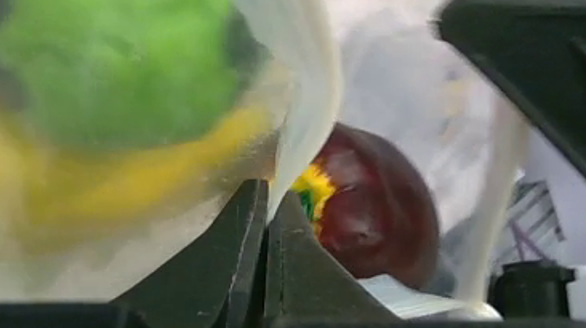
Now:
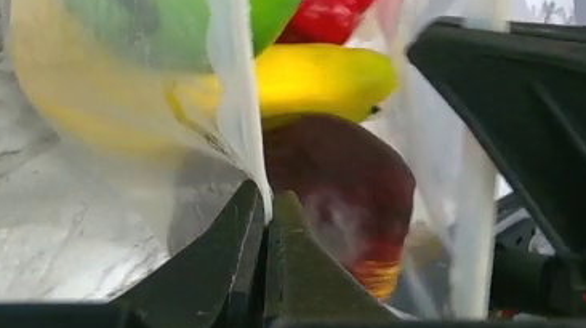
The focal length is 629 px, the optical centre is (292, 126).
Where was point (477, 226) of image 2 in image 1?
moved
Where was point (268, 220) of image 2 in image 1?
on the gripper
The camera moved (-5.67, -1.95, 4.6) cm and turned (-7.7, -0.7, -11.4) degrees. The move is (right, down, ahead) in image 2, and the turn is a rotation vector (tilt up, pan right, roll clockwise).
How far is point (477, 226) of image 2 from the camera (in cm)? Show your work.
In image 1: it moved, so can't triangulate
Estimated depth ~ 20.4 cm
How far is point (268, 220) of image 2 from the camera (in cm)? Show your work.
In image 1: it moves with the camera, so can't triangulate
Estimated depth ~ 11.9 cm
